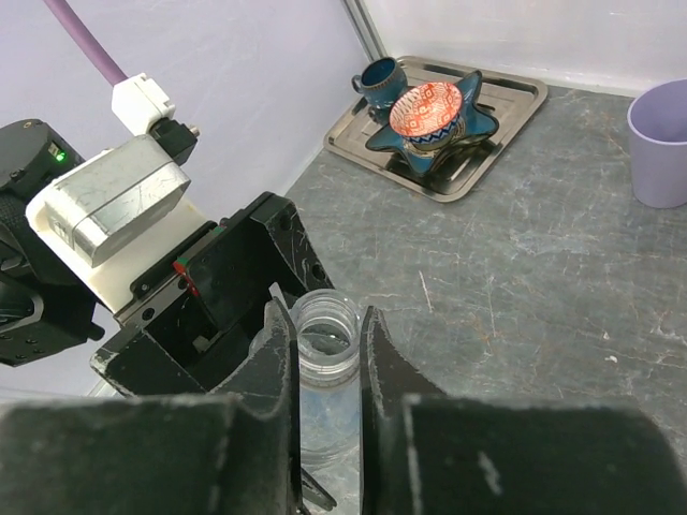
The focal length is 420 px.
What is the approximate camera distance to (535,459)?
0.102ft

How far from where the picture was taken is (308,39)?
806 mm

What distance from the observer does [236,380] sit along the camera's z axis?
86mm

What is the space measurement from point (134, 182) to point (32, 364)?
74.9 cm

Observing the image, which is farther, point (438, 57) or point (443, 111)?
point (438, 57)

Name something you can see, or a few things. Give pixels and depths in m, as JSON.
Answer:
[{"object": "lilac cup", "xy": [660, 145], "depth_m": 0.402}, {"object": "tray", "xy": [515, 102], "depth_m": 0.670}]

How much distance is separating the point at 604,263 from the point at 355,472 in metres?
0.389

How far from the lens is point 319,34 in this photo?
81.9 cm

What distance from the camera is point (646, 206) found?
502mm

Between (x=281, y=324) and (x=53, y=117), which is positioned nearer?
(x=281, y=324)

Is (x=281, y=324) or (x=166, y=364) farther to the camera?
(x=166, y=364)

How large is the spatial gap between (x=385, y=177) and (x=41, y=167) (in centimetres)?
58.1

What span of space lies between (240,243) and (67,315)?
0.442 ft

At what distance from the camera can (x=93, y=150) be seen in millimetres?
644

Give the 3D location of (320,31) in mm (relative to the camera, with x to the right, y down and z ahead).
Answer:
(-41, -444, 815)

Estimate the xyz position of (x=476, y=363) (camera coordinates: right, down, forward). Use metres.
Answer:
(0.162, 0.127, 0.505)

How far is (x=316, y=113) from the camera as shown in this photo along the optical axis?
0.887 metres

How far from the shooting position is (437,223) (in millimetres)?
629
